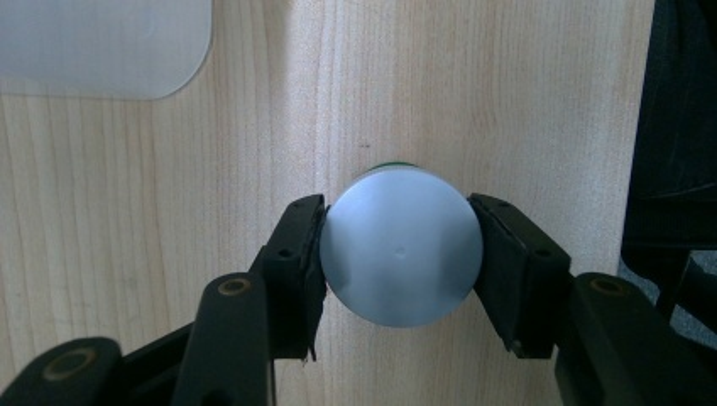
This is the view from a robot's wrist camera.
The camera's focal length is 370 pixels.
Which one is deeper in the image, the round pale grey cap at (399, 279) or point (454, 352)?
point (454, 352)
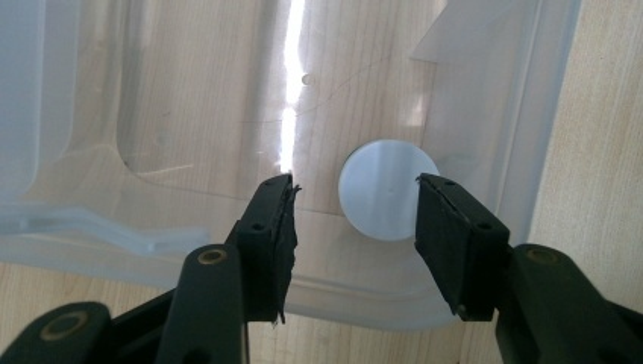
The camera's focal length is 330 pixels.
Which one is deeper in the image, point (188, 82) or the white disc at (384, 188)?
point (188, 82)
